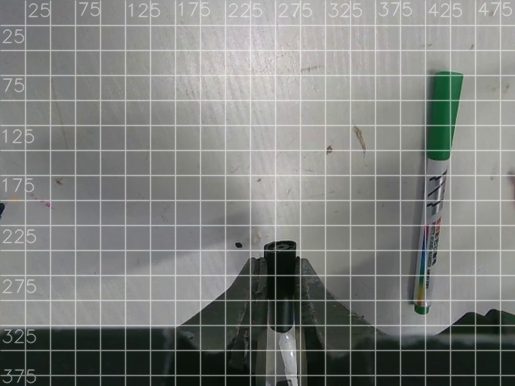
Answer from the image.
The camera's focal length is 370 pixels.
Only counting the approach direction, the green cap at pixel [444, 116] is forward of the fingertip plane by 0.07 m.
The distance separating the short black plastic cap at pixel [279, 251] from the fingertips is 0.02 m.
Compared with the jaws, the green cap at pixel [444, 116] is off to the right.
